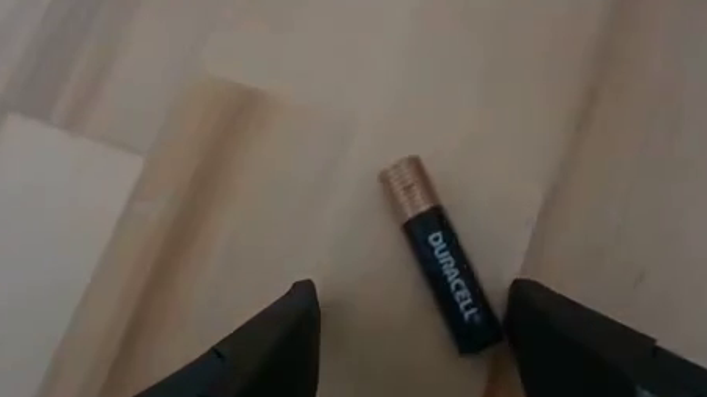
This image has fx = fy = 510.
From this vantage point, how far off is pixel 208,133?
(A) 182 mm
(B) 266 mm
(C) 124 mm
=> C
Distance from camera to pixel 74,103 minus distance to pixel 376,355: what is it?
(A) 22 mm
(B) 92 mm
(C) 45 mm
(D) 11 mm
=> A
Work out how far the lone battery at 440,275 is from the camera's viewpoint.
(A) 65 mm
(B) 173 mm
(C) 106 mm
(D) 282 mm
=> C
